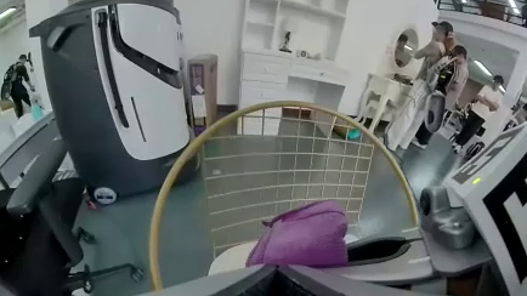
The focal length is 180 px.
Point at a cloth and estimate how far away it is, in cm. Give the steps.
Pixel: (299, 233)
Endpoints: (264, 234), (345, 234)
Size in pixels = 345 − 264 = 81 px
Actual size ≈ 7.3 cm
Distance = focal length × actual size / size in pixels = 180 × 7.3 / 81 = 16.2 cm
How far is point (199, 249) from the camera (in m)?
0.801
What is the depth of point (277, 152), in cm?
153.4
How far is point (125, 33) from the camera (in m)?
0.508
